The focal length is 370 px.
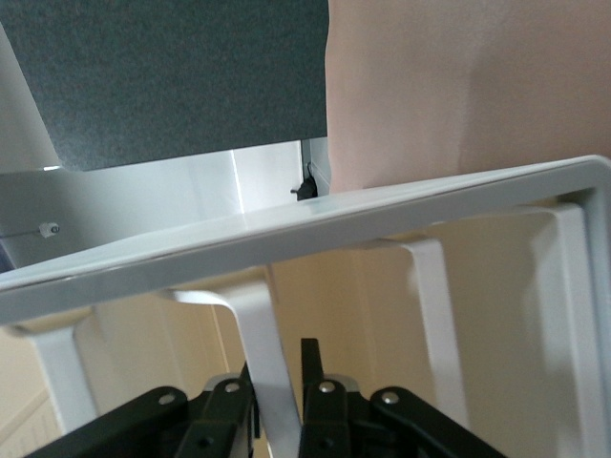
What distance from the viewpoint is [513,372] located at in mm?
206

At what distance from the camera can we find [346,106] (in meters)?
0.485

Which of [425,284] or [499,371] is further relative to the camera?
[499,371]

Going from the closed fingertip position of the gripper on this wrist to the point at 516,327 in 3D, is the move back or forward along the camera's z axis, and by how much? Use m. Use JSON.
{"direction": "forward", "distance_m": 0.031}

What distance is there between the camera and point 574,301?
159 mm

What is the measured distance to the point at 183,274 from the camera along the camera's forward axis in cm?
12.0

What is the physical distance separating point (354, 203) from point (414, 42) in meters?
0.218

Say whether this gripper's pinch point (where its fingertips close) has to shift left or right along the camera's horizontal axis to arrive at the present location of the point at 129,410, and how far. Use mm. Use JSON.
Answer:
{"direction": "left", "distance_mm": 41}

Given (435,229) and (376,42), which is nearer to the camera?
(435,229)

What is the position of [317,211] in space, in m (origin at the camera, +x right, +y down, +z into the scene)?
(0.004, -0.009, 0.152)

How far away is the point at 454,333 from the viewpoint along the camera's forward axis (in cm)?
14.4

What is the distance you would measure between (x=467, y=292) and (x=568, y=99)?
0.354 ft

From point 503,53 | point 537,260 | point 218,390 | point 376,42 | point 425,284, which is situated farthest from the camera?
point 376,42

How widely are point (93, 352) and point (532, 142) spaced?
0.229 m

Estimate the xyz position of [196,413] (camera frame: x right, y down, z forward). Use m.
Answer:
(-0.034, 0.055, 0.111)

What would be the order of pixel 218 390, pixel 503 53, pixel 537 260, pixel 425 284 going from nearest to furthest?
pixel 218 390, pixel 425 284, pixel 537 260, pixel 503 53

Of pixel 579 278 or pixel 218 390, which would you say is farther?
pixel 579 278

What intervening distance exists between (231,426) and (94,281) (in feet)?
0.207

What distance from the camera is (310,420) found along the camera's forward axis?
0.312 ft

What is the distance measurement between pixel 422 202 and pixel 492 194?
0.029 meters

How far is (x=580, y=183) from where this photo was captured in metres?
0.145

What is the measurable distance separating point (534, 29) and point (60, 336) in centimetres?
24.8

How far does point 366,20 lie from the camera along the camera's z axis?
1.240 feet

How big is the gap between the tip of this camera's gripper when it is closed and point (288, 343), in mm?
126

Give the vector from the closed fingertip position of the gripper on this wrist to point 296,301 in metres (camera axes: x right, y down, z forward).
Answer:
(0.001, -0.011, 0.114)

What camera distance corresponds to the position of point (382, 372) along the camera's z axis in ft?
0.771

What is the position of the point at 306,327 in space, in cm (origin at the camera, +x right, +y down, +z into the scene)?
(-0.1, 7.8, 30.4)
